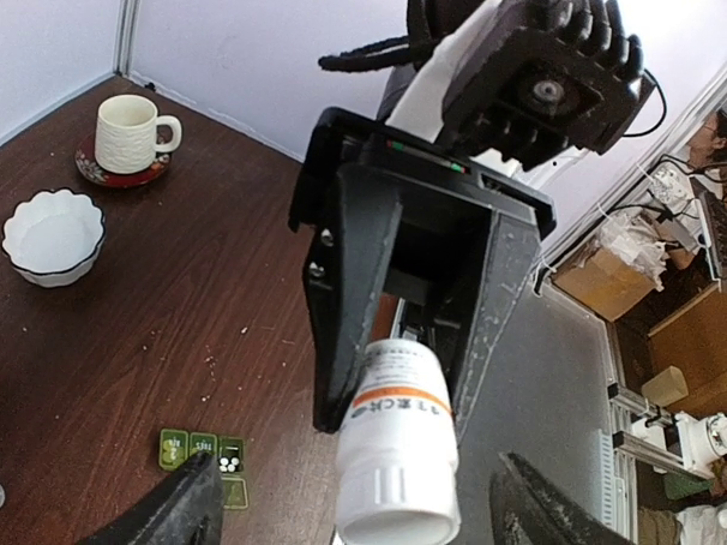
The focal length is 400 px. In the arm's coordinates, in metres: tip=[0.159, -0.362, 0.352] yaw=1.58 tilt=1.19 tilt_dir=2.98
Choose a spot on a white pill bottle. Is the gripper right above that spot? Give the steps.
White pill bottle: pixel (397, 448)
Spot straight below the gripper: (358, 478)
Error right in the image ~ 0.004 m
Error up in the image ~ 0.005 m
Image right, in the arm's axes = (cos(yaw), sin(yaw)) = (cos(1.58), sin(1.58)) = (-0.009, 1.000)
Image up, in the arm's axes = (-sin(yaw), cos(yaw)) = (-1.000, -0.009)
Move = error right * image right + error up * image up = 0.004 * (-0.009, 1.000) + 0.005 * (-1.000, -0.009) = (-0.005, 0.004) m
Goal = tip + move = (0.159, -0.362) + (-0.005, 0.004) = (0.154, -0.358) m
Length of the move = sqrt((-0.005)**2 + 0.004**2) = 0.006 m
Lined up (within 0.02 m)? 0.006 < 0.02, so yes
